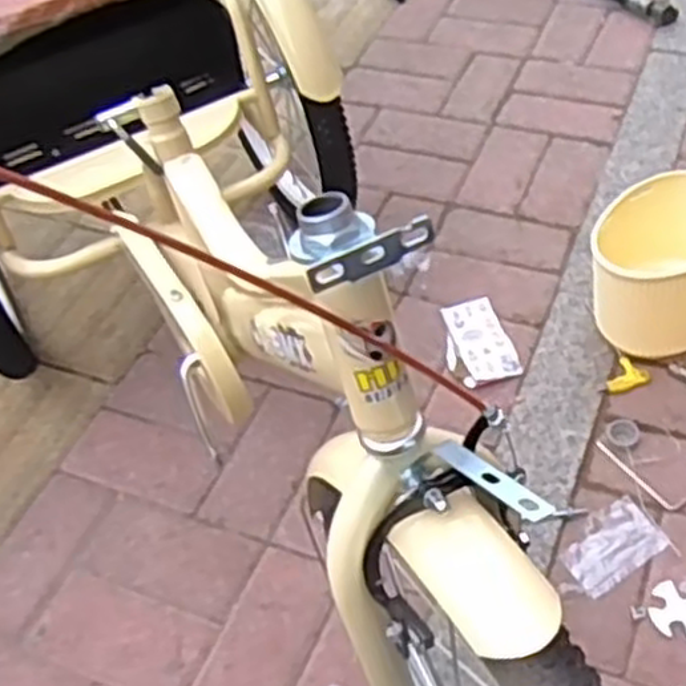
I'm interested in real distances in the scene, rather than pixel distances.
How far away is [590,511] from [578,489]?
0.096ft

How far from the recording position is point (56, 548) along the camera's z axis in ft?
3.520

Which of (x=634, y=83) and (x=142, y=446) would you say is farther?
(x=634, y=83)

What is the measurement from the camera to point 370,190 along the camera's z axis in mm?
1346

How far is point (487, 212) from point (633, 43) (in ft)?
1.530

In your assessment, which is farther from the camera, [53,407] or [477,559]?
[53,407]

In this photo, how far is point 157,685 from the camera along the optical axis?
37.82 inches

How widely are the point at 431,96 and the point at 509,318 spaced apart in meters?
0.475

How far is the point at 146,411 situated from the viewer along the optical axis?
1.171 meters

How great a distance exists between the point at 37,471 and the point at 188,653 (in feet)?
1.016

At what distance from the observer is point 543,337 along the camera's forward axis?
117.0cm

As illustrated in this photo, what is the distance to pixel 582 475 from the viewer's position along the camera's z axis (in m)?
1.042

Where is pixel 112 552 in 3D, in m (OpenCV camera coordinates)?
(-0.255, 0.232, 1.057)

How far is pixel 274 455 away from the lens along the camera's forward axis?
1.105 meters

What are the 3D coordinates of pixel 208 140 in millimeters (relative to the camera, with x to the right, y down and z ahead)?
(-144, -218, 989)

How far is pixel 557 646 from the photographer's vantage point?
0.489 meters

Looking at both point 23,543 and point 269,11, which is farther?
point 23,543

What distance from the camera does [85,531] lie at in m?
1.085

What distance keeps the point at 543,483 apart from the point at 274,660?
1.134 feet

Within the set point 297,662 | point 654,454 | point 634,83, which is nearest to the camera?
point 297,662

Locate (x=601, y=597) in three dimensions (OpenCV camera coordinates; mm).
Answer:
(267, 262, 950)

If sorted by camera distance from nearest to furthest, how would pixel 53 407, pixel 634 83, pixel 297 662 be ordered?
1. pixel 297 662
2. pixel 53 407
3. pixel 634 83

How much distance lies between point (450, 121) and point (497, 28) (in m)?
0.266
